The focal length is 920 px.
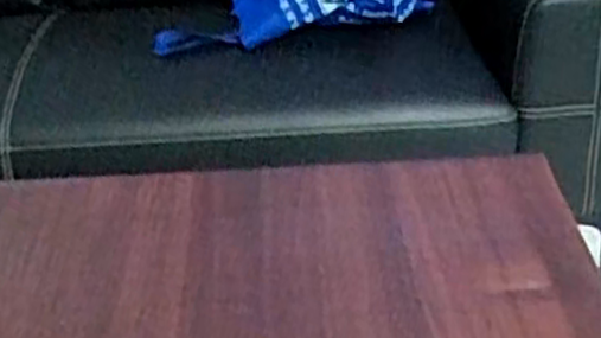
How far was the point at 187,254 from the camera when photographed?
0.56m

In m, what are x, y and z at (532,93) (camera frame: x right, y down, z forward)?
(0.365, -0.119, 1.441)

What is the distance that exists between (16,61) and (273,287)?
1.77 meters

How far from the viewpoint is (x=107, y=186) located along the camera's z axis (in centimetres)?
62.0

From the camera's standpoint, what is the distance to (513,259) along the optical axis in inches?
20.99

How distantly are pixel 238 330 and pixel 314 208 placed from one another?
12.1cm

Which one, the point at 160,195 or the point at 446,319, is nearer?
the point at 446,319

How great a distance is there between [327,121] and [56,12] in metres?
0.85

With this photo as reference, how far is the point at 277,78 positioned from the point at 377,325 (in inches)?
45.62

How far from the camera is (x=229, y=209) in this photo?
1.945ft

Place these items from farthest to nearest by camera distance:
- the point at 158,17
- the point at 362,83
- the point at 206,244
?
1. the point at 158,17
2. the point at 362,83
3. the point at 206,244

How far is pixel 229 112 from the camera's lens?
1625 mm

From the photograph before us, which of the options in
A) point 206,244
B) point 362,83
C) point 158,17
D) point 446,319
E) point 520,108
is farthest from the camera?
point 158,17

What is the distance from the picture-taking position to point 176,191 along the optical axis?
608 millimetres

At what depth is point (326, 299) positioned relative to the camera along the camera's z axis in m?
0.52

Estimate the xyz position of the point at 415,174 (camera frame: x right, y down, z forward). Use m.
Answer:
(0.076, 0.004, 0.609)

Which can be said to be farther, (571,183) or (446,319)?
(571,183)

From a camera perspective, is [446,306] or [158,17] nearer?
[446,306]

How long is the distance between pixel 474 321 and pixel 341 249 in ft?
0.31

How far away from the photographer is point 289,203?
23.39 inches

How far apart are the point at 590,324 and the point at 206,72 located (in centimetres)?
119.8

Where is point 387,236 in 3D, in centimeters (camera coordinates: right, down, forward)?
(5.2, 4.1, 55.6)

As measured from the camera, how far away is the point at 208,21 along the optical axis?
216.1 centimetres
